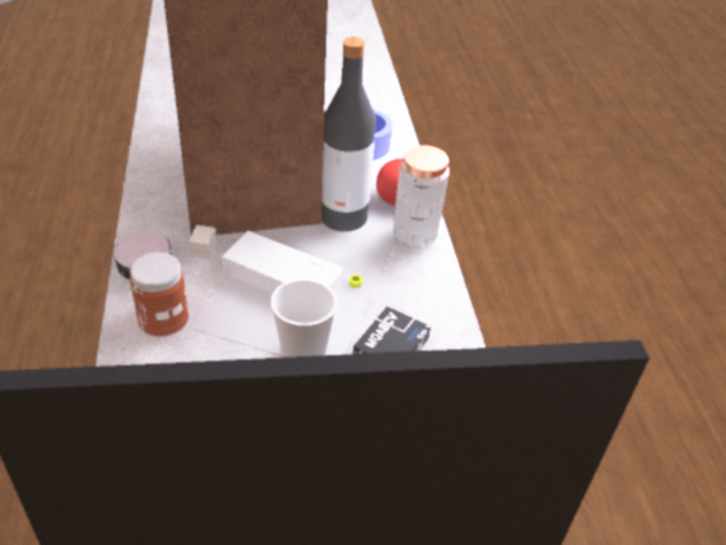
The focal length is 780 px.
Can you tell me which is farther away, the bottle seen at 347,146 or the spot at 22,269? -> the spot at 22,269
What's the depth of the spot at 311,103 in this frame, in cm? -> 108.8 centimeters
What depth would a depth sensor at the camera report for the jar seen at 158,294, in cm? -> 98.6 centimeters
how far the spot at 597,490 from the box seen at 392,333
Give it in cm. -> 92.3 centimeters
